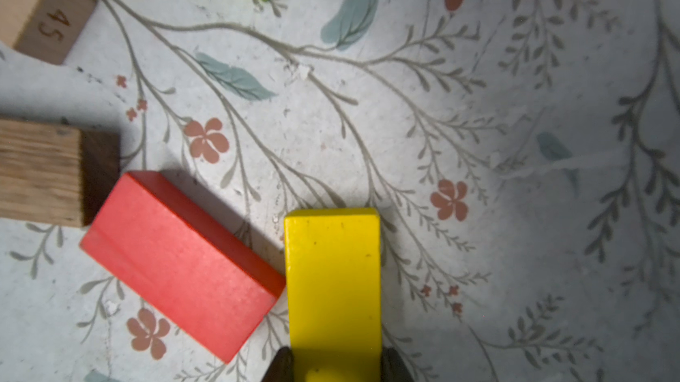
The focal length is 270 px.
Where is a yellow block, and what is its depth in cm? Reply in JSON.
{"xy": [331, 239], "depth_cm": 8.4}
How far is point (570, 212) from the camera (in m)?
0.096
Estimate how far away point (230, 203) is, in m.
0.099
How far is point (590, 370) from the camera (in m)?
0.103
